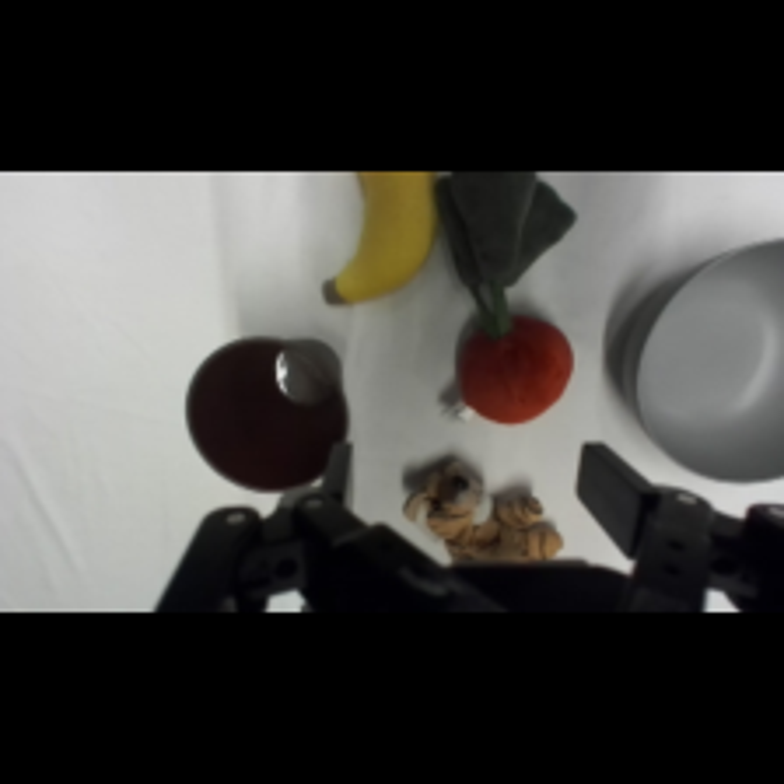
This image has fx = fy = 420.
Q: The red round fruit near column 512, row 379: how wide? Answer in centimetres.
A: Around 8.0 centimetres across.
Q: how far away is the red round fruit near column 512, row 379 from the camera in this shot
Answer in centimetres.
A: It's about 29.5 centimetres away.
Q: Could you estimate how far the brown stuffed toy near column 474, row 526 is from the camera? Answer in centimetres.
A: Estimated at 35.1 centimetres.
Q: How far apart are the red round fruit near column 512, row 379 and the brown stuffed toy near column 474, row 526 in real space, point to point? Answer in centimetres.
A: Looks like 13.3 centimetres.
